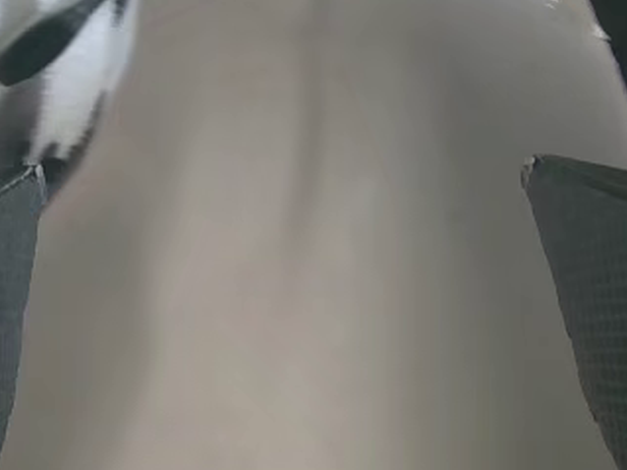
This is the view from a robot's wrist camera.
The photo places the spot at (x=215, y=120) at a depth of 6.7 inches.
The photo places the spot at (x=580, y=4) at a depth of 11.1 inches.
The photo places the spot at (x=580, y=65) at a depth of 10.1 inches.
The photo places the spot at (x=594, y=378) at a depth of 3.5 inches.
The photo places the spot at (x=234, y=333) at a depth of 5.6 inches.
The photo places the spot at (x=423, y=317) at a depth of 6.5 inches.
